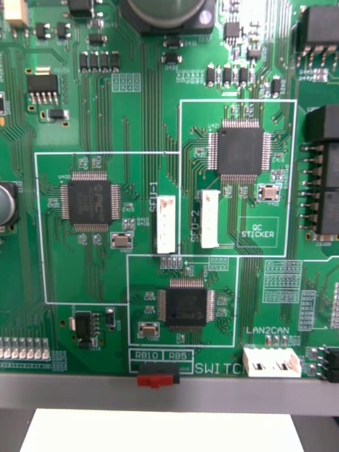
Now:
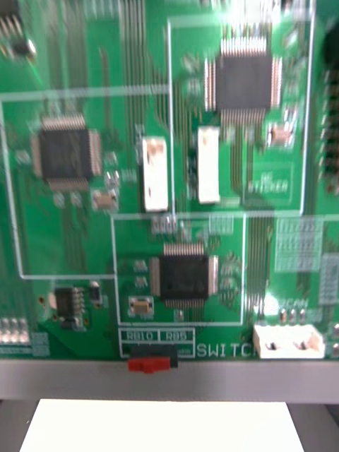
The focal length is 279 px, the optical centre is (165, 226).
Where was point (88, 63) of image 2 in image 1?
[113, 129]
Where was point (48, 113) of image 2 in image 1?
[76, 167]
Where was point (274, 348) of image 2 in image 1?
[260, 368]
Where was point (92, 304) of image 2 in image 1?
[107, 327]
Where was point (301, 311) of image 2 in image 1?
[283, 337]
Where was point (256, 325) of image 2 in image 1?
[245, 348]
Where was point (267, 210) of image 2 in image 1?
[257, 253]
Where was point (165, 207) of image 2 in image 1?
[173, 251]
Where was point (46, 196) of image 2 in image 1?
[72, 236]
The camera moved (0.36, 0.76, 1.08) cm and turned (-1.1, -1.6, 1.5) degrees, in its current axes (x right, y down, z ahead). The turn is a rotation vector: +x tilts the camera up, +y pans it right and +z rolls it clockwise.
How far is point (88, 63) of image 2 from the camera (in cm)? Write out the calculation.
In image 1: (113, 129)
Lens distortion: small
Corrected for the turn = (113, 129) rotated by (1.1, 1.6, -1.5) degrees = (118, 125)
Disparity in y = 125 - 63 = 62 px
Pixels from centre = 125 - 226 = -101 px
Depth = (focal length · move down - pixels from centre · move ahead) / disparity = (279 · 0.76 - (-101) · 1.08) / 62 = (212.04 - (-109.08)) / 62 = 321.12 / 62 = 5.2 cm
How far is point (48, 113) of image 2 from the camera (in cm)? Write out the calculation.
In image 1: (76, 167)
Lens distortion: small
Corrected for the turn = (76, 167) rotated by (1.1, 1.6, -1.5) degrees = (83, 164)
Disparity in y = 164 - 113 = 51 px
Pixels from centre = 164 - 226 = -62 px
Depth = (focal length · move down - pixels from centre · move ahead) / disparity = (279 · 0.76 - (-62) · 1.08) / 51 = (212.04 - (-66.96)) / 51 = 279 / 51 = 5.5 cm
